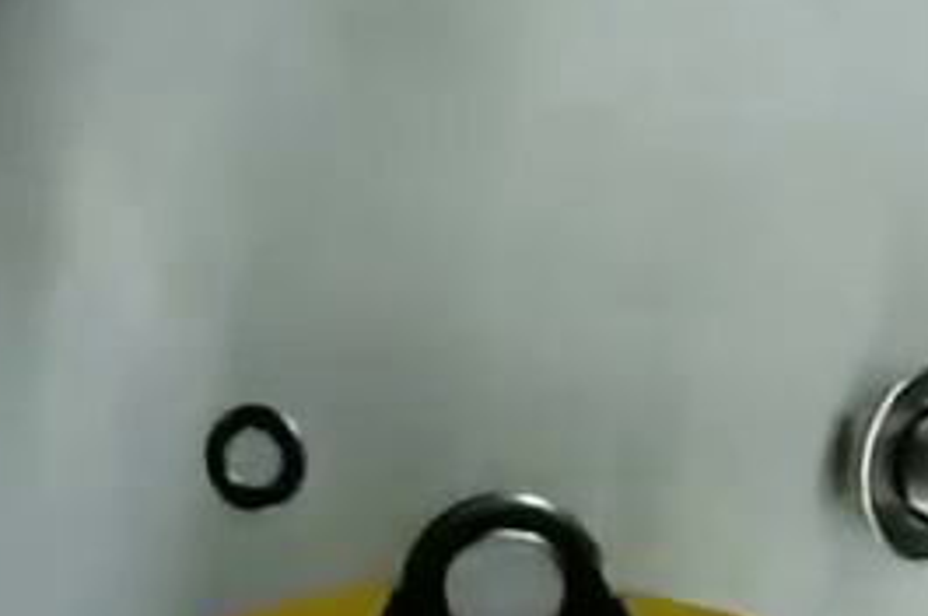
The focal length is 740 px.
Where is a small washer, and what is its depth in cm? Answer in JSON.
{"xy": [250, 418], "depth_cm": 12.8}
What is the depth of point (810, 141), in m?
0.134
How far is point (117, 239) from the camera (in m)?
0.135
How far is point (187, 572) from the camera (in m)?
0.124
